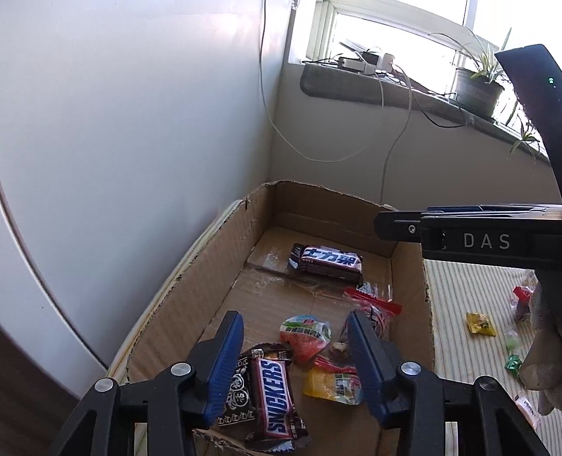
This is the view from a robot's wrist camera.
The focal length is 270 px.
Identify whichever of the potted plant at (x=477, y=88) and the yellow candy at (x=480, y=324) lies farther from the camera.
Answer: potted plant
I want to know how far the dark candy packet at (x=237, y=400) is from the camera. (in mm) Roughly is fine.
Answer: 144
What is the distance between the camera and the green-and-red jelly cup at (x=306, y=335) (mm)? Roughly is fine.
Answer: 192
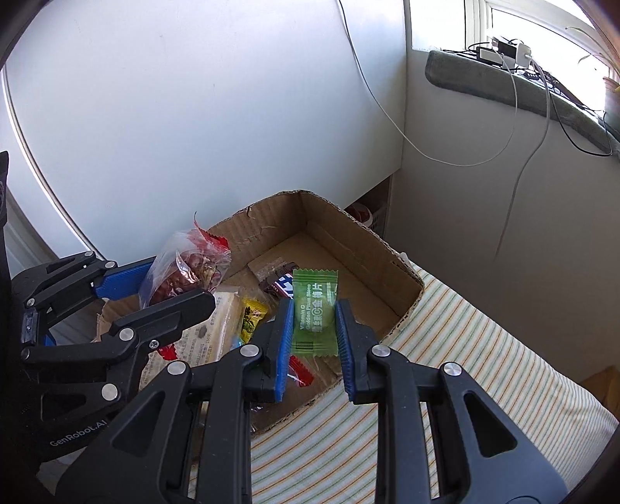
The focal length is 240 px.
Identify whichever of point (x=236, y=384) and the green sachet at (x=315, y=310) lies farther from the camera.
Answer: green sachet at (x=315, y=310)
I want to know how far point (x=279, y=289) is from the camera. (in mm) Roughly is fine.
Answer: 206
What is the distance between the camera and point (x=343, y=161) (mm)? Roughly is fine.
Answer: 416
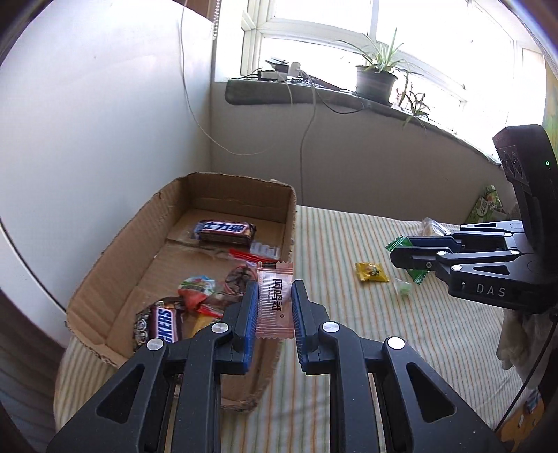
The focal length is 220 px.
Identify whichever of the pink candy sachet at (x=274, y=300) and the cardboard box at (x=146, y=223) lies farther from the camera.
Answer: cardboard box
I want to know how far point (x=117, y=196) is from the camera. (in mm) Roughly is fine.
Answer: 249
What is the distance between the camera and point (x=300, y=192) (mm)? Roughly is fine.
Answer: 713
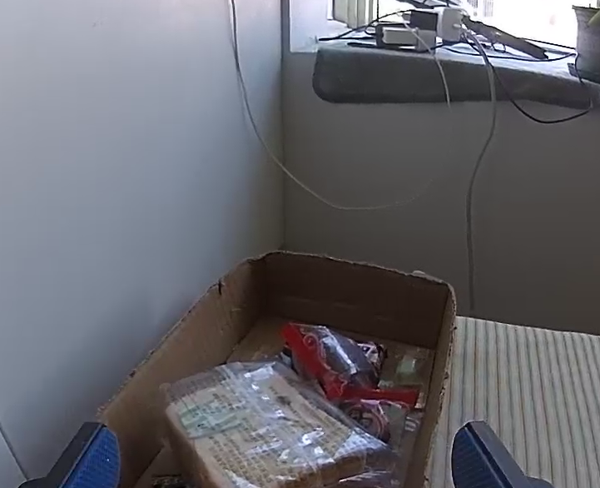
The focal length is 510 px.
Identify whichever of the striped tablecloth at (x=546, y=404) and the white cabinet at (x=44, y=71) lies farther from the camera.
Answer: striped tablecloth
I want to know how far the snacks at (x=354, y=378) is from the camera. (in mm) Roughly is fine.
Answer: 305
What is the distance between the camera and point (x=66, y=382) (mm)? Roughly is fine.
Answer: 324
